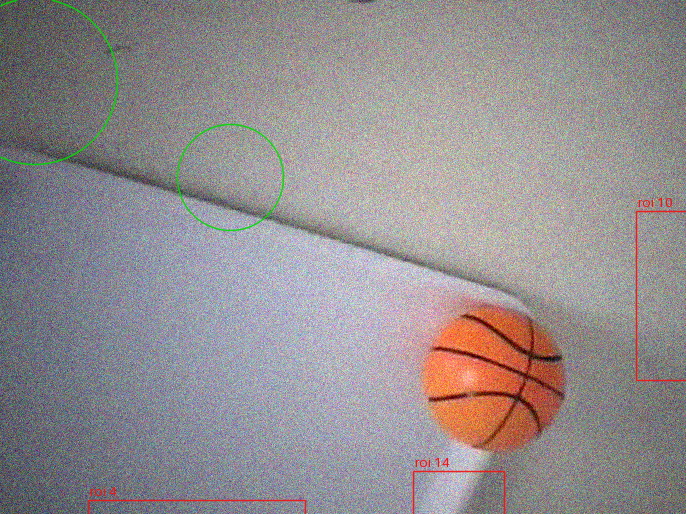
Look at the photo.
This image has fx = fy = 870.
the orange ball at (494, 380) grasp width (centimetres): 5.7
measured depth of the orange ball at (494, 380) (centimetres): 34.2
